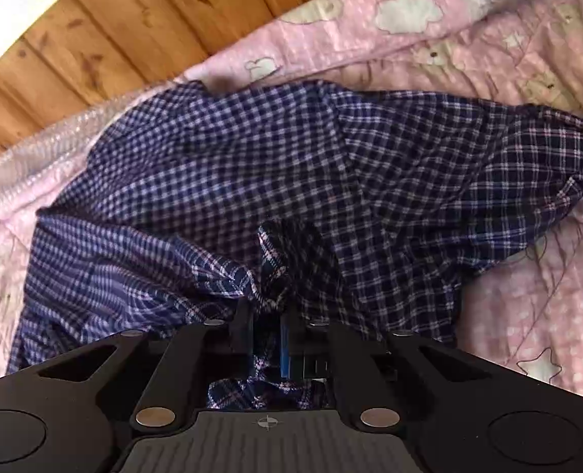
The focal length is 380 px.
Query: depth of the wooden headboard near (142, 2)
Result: around 35.7 centimetres
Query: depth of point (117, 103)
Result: around 45.4 centimetres
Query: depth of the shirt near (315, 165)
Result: around 29.2 centimetres
